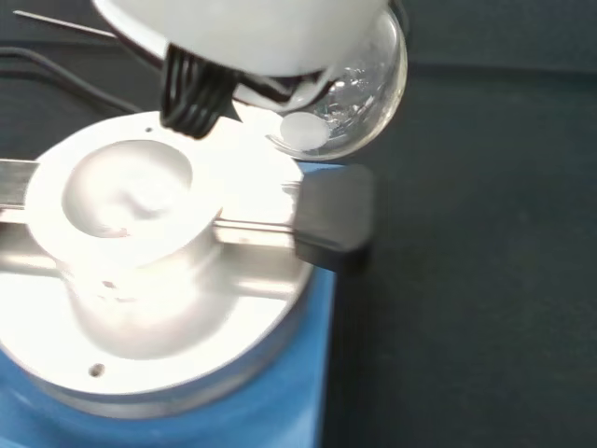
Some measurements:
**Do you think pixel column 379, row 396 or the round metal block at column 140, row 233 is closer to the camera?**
The round metal block at column 140, row 233, I think.

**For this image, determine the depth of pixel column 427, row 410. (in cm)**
Maybe 28.5 centimetres.

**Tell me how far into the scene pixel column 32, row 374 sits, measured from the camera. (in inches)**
About 8.2 inches.

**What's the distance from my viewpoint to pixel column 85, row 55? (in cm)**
I'd say 44.7 centimetres.

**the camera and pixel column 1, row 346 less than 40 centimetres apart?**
yes

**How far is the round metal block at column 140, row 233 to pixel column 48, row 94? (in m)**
Roughly 0.267 metres.

